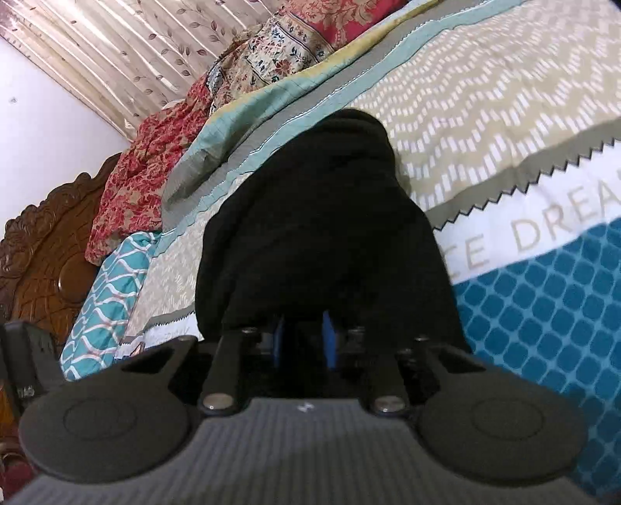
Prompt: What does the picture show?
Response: A gripper faces a piece of black fabric lying on a patterned bedspread.

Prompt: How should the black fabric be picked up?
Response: Pinch a fold of the black fabric gently and lift it straight up so the bedding underneath isn't grabbed too.

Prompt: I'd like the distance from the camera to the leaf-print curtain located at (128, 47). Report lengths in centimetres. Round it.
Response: 99

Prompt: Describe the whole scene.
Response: The tilted view shows a bed with a patchwork-style cover in blue, grey, beige and white, with a dark gripper in the foreground and black fabric just beyond it. Red floral fabric lies further back, near a carved wooden headboard. A light curtain with a leaf print hangs behind the bed.

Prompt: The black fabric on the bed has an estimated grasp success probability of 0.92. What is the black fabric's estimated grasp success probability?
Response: The black fabric's estimated grasp success probability is 0.92.

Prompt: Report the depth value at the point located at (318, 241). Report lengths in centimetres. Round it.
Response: 14

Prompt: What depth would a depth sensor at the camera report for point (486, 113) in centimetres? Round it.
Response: 17

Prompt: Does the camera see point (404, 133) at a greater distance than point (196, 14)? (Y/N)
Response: N

